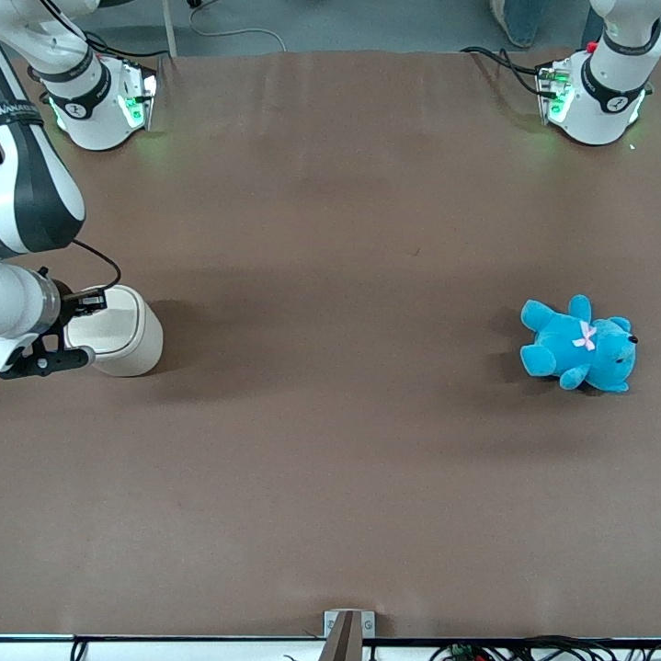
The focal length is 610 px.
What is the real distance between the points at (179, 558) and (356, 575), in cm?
29.4
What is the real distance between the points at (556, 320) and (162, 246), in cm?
76.5
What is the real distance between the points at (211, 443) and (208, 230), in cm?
43.1
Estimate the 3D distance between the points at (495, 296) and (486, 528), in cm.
42.5
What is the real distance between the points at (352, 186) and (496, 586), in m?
0.790
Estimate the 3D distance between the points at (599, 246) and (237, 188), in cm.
73.7
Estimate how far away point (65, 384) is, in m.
1.118
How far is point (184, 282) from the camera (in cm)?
118.9
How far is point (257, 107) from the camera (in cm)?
133.5
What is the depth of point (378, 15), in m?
2.465
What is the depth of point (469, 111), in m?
1.313
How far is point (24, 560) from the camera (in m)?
1.008
